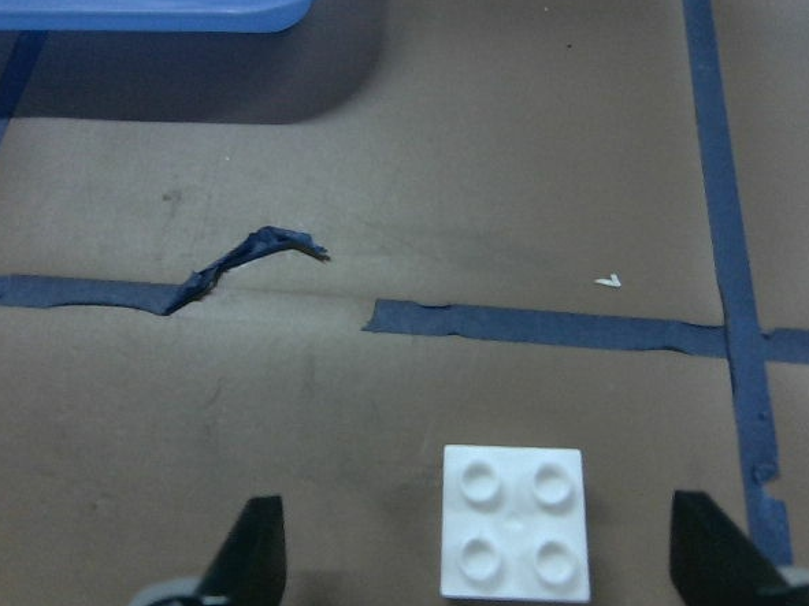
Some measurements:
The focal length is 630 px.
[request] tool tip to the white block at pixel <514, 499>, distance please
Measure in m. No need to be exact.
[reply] 0.02 meters
